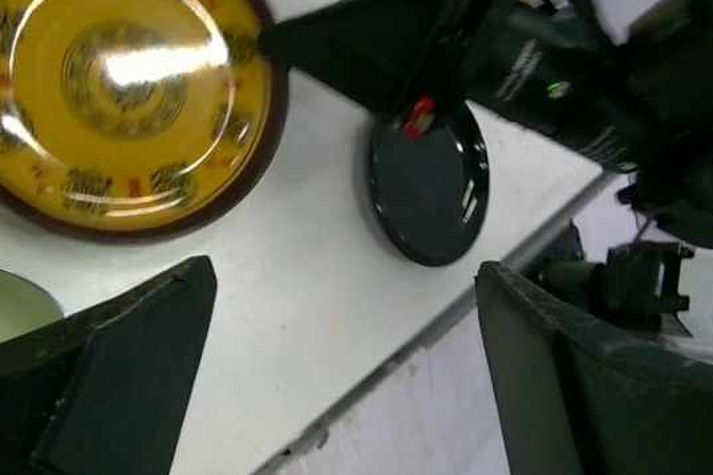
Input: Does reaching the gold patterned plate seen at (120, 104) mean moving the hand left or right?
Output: left
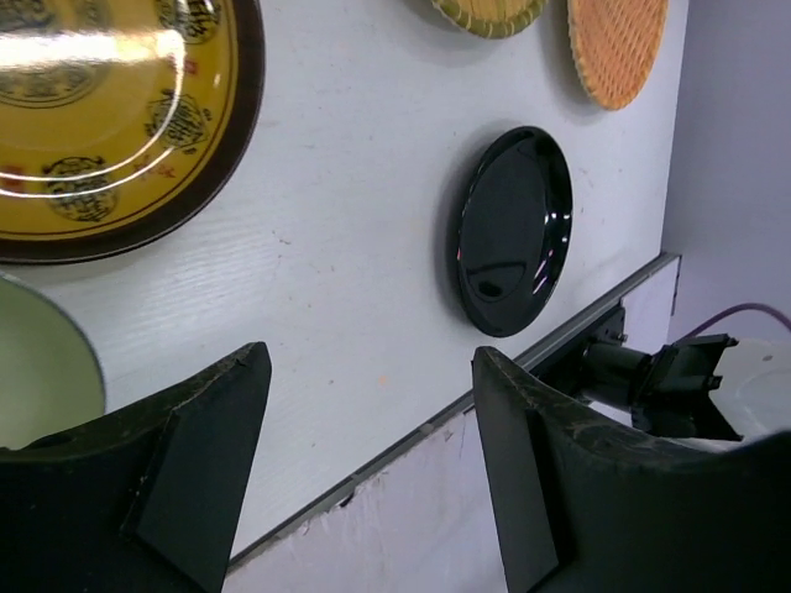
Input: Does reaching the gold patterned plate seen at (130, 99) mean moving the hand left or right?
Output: left
